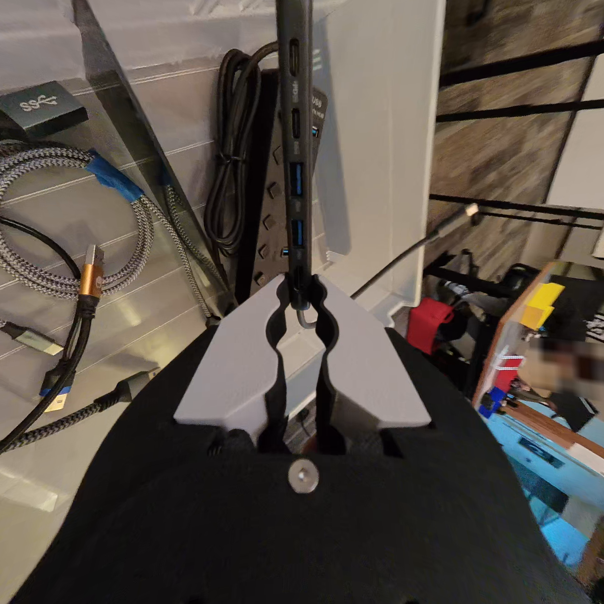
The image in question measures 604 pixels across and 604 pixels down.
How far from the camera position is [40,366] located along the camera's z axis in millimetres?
161

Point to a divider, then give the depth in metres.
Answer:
[140,137], 0.146 metres

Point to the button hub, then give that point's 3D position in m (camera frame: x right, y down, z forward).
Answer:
(268, 202), at (-0.023, -0.068, 0.172)

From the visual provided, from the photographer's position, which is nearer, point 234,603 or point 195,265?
point 234,603

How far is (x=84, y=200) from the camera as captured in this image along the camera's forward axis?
144 millimetres

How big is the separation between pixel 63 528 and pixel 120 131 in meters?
0.175

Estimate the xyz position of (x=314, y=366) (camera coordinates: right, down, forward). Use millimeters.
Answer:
(10, 51, 198)

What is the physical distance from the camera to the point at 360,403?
67 mm

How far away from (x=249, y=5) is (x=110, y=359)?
0.723 ft

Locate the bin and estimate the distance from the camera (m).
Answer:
[385,137], 0.169 m

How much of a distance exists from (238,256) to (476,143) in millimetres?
2455

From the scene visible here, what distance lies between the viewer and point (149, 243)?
0.163 metres

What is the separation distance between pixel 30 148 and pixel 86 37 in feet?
0.206

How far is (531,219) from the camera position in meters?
2.123

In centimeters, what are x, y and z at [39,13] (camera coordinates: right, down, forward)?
(-11.5, -12.6, 11.1)

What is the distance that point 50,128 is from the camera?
115mm

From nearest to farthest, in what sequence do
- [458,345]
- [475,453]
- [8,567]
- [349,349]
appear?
[475,453] → [349,349] → [8,567] → [458,345]

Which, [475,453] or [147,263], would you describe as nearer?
[475,453]

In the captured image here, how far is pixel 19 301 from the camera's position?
0.469 ft

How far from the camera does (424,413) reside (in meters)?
0.065

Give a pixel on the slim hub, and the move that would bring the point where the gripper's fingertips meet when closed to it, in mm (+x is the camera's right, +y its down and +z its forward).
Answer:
(298, 170), offset (-2, -36, -55)

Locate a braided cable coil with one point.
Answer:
(108, 209)

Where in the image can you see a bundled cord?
[233, 157]
